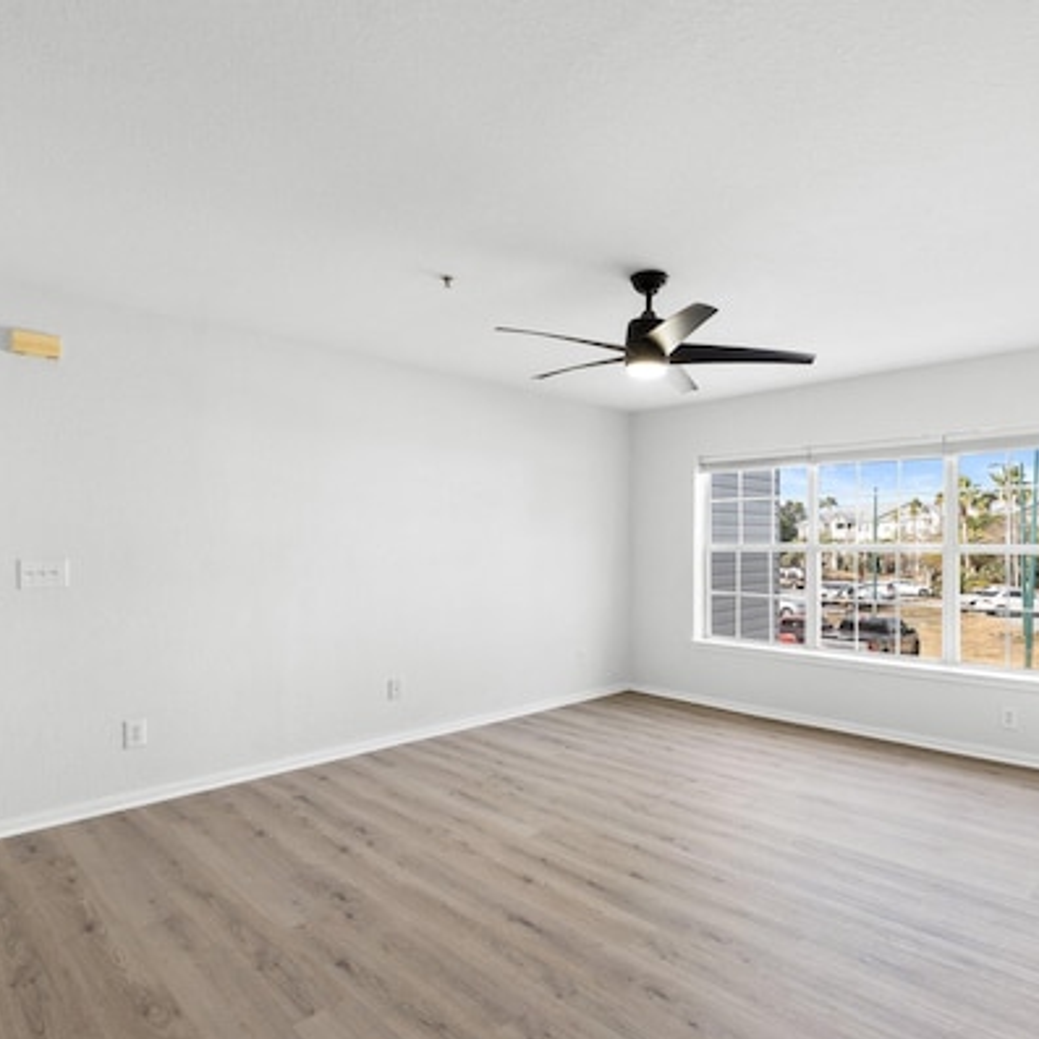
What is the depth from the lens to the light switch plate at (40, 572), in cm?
355.1
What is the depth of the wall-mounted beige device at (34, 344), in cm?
345.3
